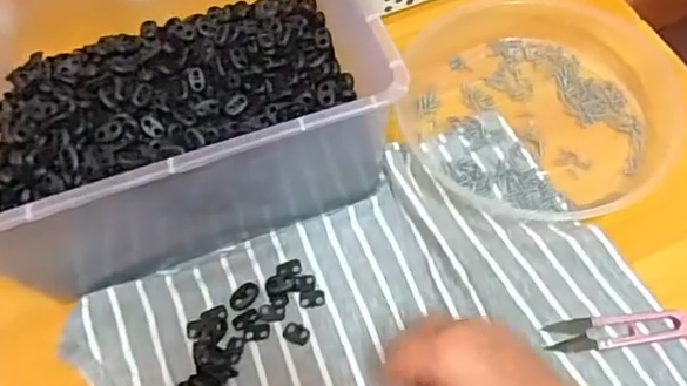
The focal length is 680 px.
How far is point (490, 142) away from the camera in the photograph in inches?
21.84

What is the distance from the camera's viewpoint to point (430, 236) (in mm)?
509

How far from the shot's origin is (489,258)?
504 mm

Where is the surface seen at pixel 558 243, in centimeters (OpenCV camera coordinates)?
(16.2, 3.8, 50.0)

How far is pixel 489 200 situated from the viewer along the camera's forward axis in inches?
20.67

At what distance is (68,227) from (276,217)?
0.464 feet

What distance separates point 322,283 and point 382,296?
1.78 inches

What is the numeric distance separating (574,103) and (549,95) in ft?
0.077

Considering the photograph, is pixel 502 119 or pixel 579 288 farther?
pixel 502 119

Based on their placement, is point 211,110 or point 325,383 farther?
point 211,110

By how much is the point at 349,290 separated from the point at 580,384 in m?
0.172

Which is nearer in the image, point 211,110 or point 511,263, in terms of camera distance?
point 511,263

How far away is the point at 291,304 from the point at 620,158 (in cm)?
28.5

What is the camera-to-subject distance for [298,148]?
0.553 metres

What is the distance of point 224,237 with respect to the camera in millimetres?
528

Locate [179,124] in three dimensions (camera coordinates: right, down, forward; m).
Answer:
(-0.126, -0.055, 0.551)

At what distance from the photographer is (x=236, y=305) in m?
0.510

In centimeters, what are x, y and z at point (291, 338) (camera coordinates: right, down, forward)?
(-3.3, 9.9, 49.5)

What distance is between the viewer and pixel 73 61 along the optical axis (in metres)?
0.586

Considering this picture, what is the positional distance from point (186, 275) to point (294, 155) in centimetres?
11.9

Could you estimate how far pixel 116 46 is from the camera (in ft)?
1.978
